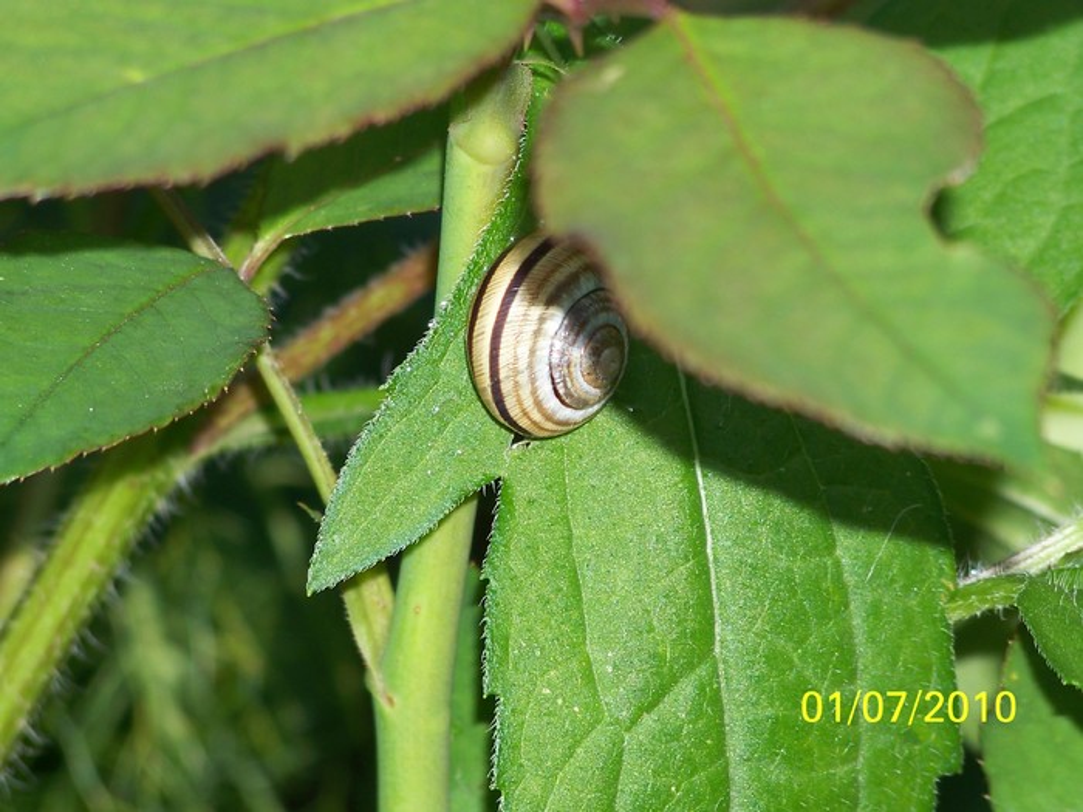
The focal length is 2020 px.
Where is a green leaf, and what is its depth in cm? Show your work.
Location: (424, 427)
Opposite edges: (331, 585), (545, 84)
Span in pixels = √((545 - 331)² + (585 - 84)²) = 545 px
Actual span ≈ 5.1 cm
Distance = focal length · actual span / span in pixels = 2020 · 5.1 / 545 = 18.9 cm
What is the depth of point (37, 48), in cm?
15.1
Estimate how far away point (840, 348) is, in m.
0.135
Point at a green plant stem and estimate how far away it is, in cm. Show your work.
Location: (364, 585)
Opposite edges: (164, 191), (378, 692)
Span in pixels = √((378 - 164)² + (692 - 191)²) = 545 px
Actual span ≈ 5.6 cm
Distance = focal length · actual span / span in pixels = 2020 · 5.6 / 545 = 20.8 cm
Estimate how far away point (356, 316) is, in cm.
25.8
